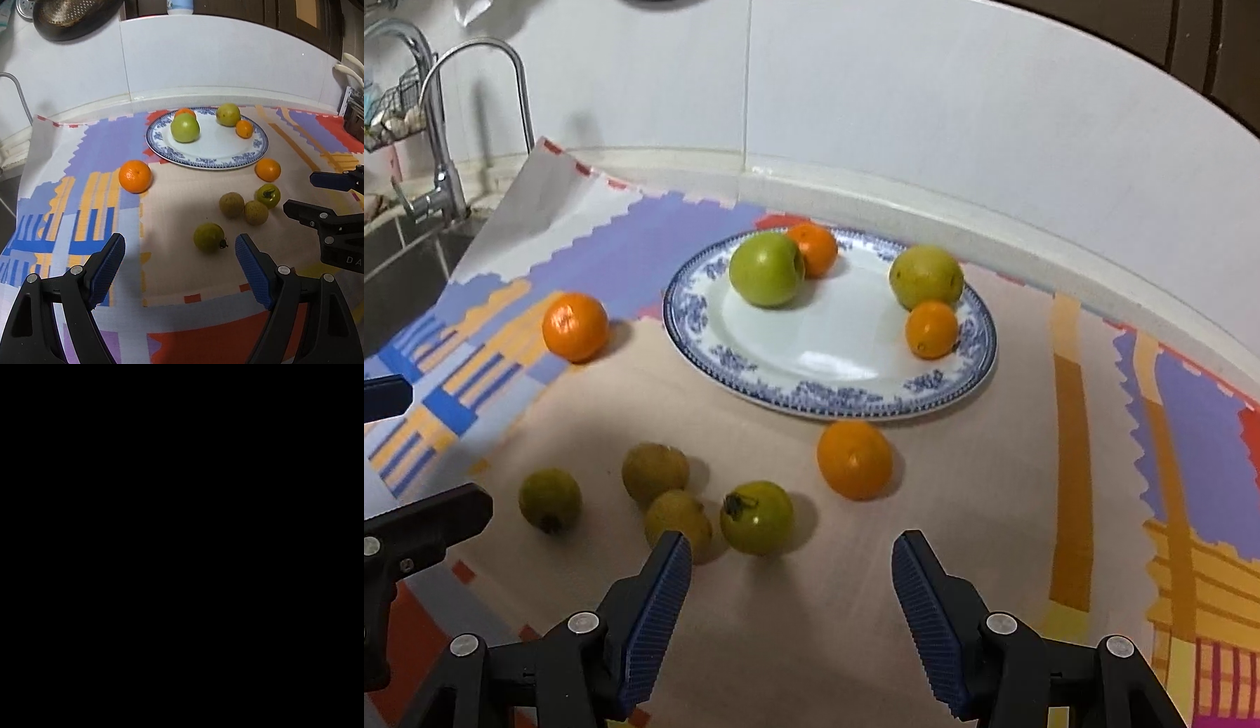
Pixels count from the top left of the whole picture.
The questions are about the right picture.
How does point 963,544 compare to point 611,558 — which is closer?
point 611,558

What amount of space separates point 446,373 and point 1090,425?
42.1 cm

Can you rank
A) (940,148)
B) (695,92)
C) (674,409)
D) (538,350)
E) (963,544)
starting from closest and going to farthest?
1. (963,544)
2. (674,409)
3. (538,350)
4. (940,148)
5. (695,92)

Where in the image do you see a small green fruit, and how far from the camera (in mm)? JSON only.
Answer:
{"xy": [550, 499], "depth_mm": 140}

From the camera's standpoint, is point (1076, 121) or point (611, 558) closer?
point (611, 558)

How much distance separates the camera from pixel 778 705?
0.363 feet

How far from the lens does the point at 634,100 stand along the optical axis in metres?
0.379

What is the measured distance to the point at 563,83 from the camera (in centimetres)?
38.6

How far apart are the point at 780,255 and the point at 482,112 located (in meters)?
0.632

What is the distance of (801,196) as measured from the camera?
376mm

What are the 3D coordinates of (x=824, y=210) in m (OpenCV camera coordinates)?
(0.013, -0.140, 0.375)

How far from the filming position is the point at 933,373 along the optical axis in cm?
23.5

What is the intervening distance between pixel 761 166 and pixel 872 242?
0.455 feet

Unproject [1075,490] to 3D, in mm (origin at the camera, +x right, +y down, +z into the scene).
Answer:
(142, 62, 192)

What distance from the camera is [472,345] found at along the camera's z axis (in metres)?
0.236

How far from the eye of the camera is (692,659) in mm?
119

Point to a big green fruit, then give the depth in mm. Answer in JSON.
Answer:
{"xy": [766, 268], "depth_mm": 255}

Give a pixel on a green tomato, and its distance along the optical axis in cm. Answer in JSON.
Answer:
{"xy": [756, 517], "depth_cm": 14.2}

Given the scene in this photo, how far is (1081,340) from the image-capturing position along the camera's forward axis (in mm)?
300

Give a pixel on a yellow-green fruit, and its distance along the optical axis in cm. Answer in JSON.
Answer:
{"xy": [927, 277], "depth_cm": 26.5}

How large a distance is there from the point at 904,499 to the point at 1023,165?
0.917 ft

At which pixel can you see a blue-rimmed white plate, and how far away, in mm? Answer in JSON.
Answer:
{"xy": [854, 387], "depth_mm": 220}
